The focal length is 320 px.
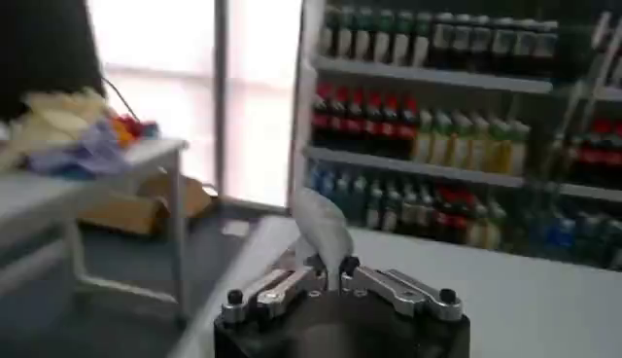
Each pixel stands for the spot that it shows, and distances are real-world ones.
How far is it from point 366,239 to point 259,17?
5.517 ft

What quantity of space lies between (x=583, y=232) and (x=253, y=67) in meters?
1.811

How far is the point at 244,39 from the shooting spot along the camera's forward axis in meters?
1.885

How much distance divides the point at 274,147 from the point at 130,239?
100.8cm

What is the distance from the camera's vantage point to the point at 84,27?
37.96 inches

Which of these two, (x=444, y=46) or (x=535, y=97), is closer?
(x=444, y=46)

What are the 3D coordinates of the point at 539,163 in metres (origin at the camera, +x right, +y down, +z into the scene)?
(0.845, -0.071, 1.179)

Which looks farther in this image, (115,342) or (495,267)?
(115,342)

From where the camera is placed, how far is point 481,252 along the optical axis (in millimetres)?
573

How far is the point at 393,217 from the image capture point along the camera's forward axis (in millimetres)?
1385

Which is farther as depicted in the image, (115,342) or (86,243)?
(86,243)

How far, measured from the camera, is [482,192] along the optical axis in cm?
141.3

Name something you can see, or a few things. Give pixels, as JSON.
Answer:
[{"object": "grey cloth", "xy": [321, 226]}]

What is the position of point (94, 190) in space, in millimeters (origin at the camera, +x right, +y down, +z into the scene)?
(-493, 16, 723)

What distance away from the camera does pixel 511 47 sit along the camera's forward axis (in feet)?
3.822

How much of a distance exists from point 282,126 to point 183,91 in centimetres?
69.3

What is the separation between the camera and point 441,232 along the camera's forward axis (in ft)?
4.498

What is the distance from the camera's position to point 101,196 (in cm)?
75.2
